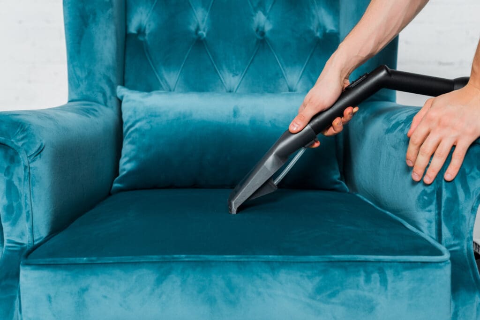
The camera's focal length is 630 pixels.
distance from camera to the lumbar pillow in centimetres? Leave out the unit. 121.8
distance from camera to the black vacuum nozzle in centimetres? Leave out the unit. 106.0
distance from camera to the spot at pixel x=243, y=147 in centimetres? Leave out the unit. 121.7
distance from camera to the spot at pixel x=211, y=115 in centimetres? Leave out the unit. 122.8
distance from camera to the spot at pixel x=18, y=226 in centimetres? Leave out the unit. 95.0
